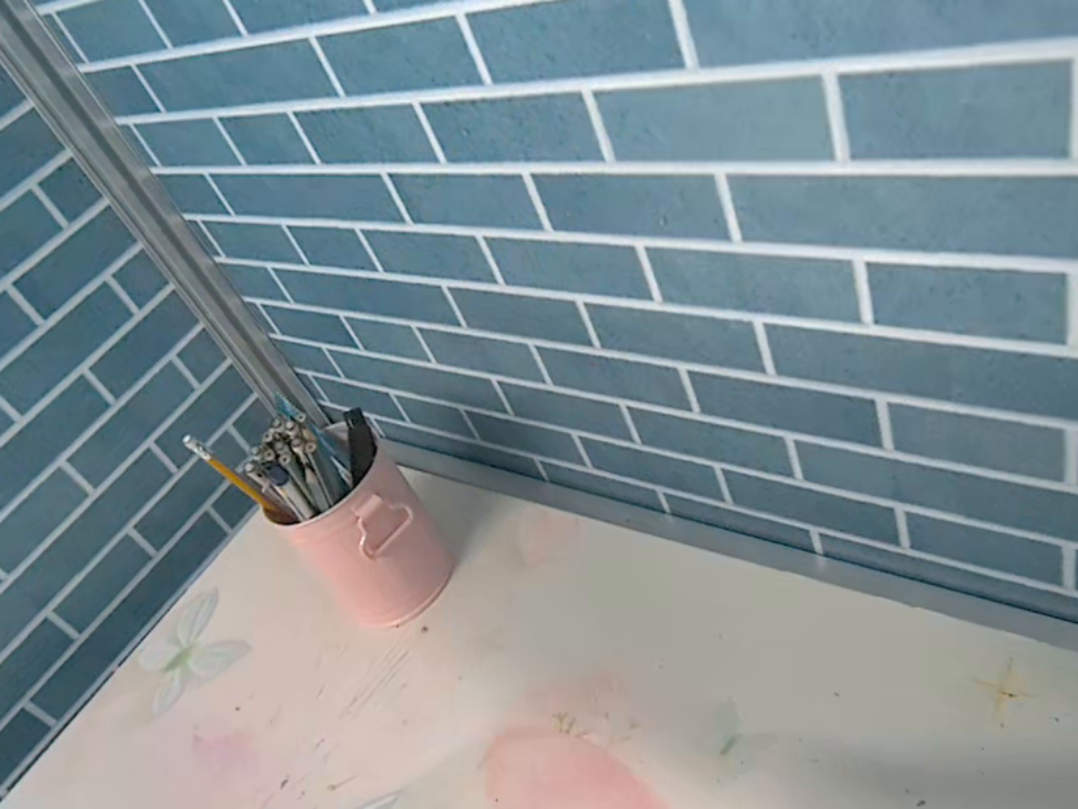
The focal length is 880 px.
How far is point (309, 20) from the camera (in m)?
0.494
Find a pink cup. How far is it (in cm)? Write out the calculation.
Position in the image: (374, 545)
Edge pixels: (328, 585), (425, 508)
Apparent span = √((425 − 328)² + (585 − 508)²) = 124 px
Real span ≈ 8.4 cm
Depth = focal length × real span ÷ apparent span = 880 × 8.4 ÷ 124 = 59.6 cm
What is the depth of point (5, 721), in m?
0.746
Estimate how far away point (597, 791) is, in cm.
52.1
